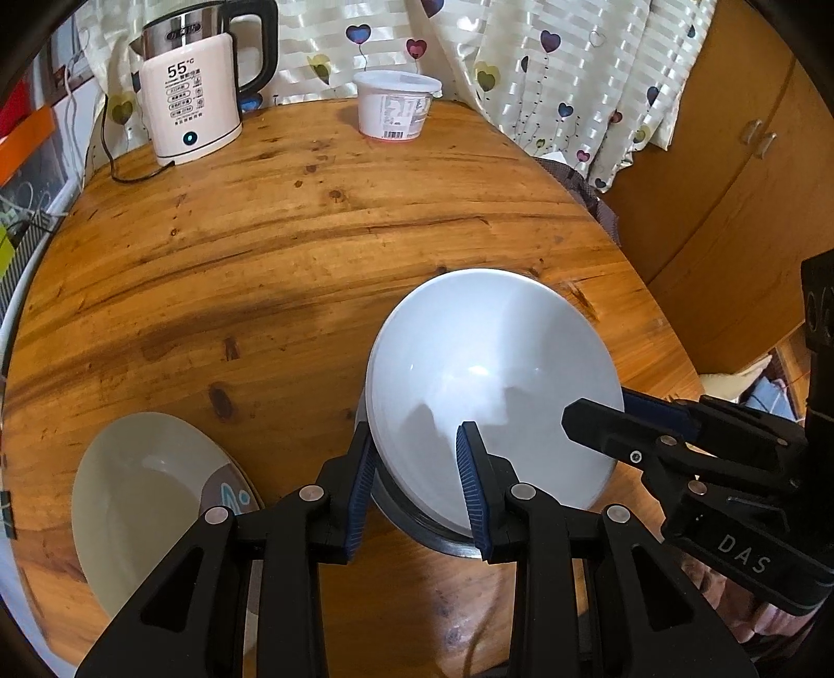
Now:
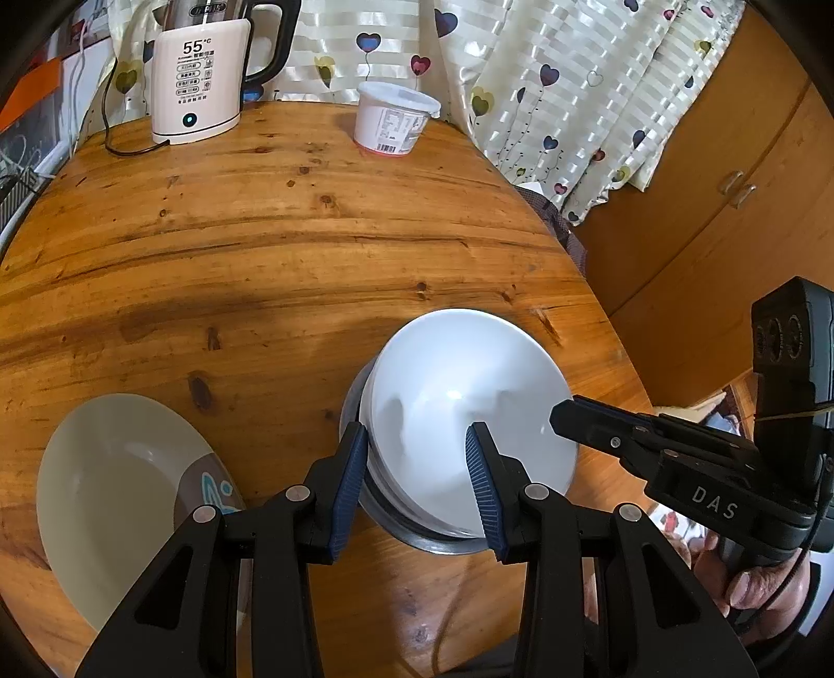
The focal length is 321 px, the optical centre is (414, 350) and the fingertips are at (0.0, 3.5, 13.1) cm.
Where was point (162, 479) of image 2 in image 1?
[186, 492]
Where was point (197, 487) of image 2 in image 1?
[217, 498]
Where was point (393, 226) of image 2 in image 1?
[407, 211]
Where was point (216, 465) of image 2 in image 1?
[234, 475]
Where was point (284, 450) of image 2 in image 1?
[304, 454]
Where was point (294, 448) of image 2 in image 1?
[314, 451]
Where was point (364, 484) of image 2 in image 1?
[380, 483]
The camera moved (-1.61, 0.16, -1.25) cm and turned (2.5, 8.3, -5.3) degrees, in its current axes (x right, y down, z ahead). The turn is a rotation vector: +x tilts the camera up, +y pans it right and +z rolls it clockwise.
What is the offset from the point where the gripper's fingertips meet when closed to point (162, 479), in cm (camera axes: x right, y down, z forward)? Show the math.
Match in image 1: (186, 492)
Lens distortion: large, but it mostly cancels out here
Without the rotation = (186, 492) rotated by (-2.5, -8.3, 5.3) degrees = (86, 502)
Parallax in x = 86 - 162 = -76 px
Pixels from centre = 86 - 414 = -328 px
Depth = (focal length * move right - pixels from centre * move ahead) / parallax = (321 * (-1.61) - (-328) * (-1.25)) / (-76) = (-516.81 - 410) / (-76) = -926.81 / (-76) = 12.2 cm
Right of the camera: about -13.5 cm
Down from the camera: about 7.0 cm
From the fingertips = (right, down, depth) - fingertips = (-13.5, 7.0, 12.2) - (0.0, 3.5, 13.1) = (-13.5, 3.5, -0.9) cm
Between the fingers? no
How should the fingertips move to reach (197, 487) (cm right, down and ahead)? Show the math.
Match in image 1: (217, 498)
Lens distortion: large, but it mostly cancels out here
Without the rotation = (217, 498) rotated by (-2.5, -8.3, 5.3) degrees = (125, 510)
Parallax in x = 125 - 197 = -72 px
Pixels from centre = 125 - 414 = -289 px
Depth = (focal length * move right - pixels from centre * move ahead) / parallax = (321 * (-1.61) - (-289) * (-1.25)) / (-72) = (-516.81 - 361.25) / (-72) = -878.06 / (-72) = 12.2 cm
Right of the camera: about -10.8 cm
Down from the camera: about 6.9 cm
From the fingertips = (right, down, depth) - fingertips = (-10.8, 6.9, 12.2) - (0.0, 3.5, 13.1) = (-10.8, 3.4, -0.9) cm
Between the fingers? no
